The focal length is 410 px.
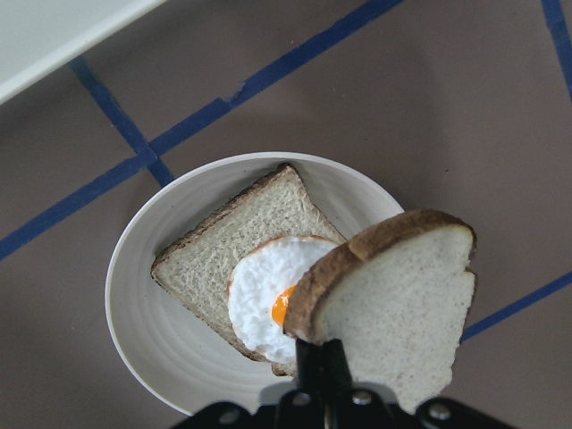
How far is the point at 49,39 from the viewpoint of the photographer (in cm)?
21.3

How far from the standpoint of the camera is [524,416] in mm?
356

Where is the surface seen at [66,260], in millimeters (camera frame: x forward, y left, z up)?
(259, 141, -31)

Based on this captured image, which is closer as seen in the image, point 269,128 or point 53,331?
point 269,128

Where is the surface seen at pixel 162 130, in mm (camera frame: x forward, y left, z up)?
(237, 74, 46)

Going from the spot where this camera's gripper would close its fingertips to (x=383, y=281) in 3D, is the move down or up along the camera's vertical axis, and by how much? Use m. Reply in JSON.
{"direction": "up", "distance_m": 0.032}

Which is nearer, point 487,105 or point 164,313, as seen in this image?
point 487,105

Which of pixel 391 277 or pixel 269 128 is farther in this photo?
pixel 269 128

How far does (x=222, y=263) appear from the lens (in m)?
0.248

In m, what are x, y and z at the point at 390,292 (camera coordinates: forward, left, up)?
(0.171, -0.041, -0.033)

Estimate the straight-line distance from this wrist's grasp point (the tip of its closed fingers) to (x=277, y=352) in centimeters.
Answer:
11.6

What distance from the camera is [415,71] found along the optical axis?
0.241m

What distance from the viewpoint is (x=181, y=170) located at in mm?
247

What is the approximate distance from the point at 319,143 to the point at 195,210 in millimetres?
84

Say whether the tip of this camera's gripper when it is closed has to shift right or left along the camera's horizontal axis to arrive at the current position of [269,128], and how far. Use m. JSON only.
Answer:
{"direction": "left", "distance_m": 0.024}

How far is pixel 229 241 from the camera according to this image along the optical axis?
0.797 feet

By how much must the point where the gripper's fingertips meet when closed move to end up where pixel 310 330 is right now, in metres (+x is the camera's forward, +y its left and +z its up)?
(-0.001, 0.003, 0.015)

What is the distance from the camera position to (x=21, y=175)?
237mm

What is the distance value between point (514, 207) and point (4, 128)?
0.318m

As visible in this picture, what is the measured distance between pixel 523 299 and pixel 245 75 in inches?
10.17

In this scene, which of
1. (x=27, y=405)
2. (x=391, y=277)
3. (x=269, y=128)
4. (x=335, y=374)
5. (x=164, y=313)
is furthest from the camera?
(x=27, y=405)

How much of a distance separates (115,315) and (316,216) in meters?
0.134

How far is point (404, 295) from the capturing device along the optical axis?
17.5cm

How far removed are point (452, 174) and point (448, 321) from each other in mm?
109

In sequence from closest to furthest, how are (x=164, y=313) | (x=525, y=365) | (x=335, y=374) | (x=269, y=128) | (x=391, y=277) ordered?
(x=335, y=374), (x=391, y=277), (x=269, y=128), (x=164, y=313), (x=525, y=365)

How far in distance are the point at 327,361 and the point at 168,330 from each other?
16.9 centimetres

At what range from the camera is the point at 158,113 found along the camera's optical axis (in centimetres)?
23.3
